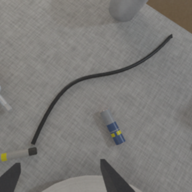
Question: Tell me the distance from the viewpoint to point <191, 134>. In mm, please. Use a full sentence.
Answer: The depth at point <191, 134> is 283 millimeters.

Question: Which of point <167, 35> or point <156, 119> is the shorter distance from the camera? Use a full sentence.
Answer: Weighing point <167, 35> against point <156, 119> for camera distance, the nearer is point <156, 119>.

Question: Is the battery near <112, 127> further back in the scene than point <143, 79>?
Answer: no

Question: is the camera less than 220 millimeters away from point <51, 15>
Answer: no

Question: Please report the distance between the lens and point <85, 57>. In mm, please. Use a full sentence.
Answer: Point <85, 57> is at a depth of 276 millimeters.

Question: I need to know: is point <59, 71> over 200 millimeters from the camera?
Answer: yes

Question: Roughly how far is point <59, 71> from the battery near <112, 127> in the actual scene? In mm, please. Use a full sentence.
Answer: In the real scene, point <59, 71> and the battery near <112, 127> are separated by 113 millimeters, point to point.

